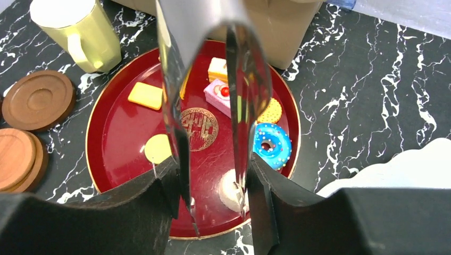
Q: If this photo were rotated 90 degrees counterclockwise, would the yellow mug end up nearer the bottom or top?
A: bottom
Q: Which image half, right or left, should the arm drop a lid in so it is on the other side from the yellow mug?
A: right
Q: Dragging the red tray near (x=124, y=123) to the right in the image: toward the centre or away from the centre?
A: toward the centre
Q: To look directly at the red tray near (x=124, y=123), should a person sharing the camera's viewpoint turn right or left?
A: left
